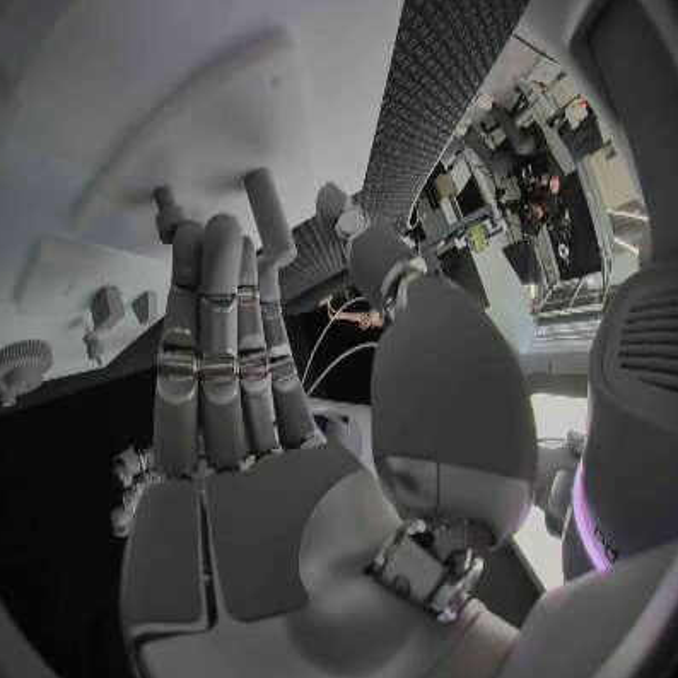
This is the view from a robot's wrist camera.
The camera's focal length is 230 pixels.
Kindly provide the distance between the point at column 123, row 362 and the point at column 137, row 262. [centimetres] 28.1
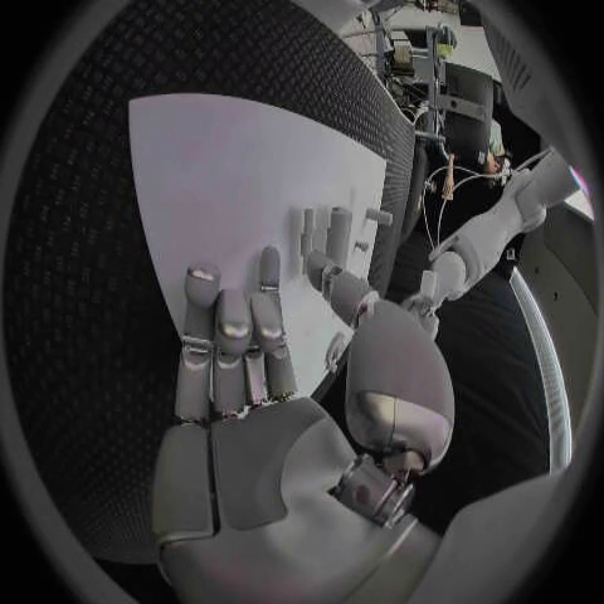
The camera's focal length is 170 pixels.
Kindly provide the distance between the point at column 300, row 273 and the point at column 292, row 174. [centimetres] 8.3
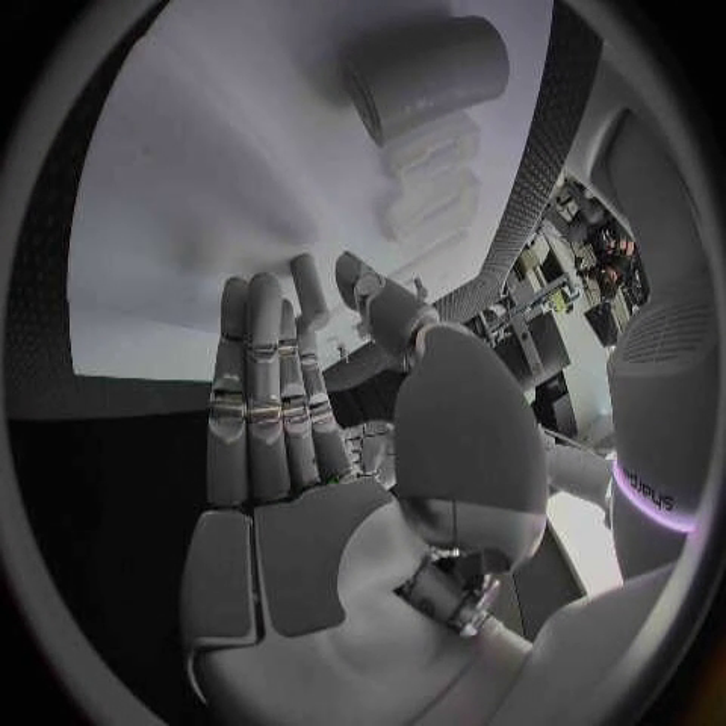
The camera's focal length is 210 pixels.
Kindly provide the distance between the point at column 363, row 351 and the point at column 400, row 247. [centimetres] 28.3
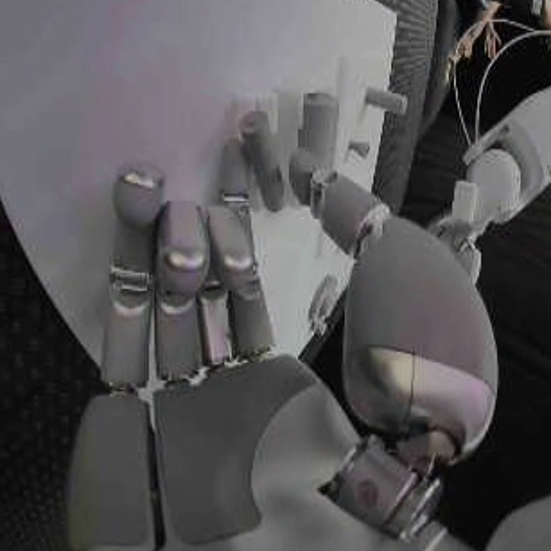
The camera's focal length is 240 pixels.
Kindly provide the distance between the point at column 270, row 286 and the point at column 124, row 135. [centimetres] 16.3
